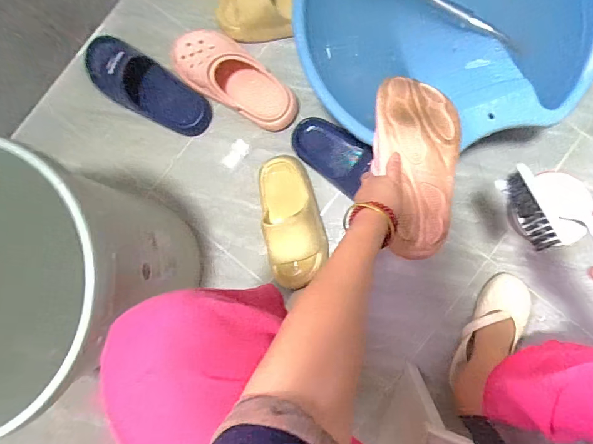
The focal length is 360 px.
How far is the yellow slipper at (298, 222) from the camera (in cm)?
68.9
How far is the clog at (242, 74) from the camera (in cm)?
71.6
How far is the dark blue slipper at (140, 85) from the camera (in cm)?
73.7
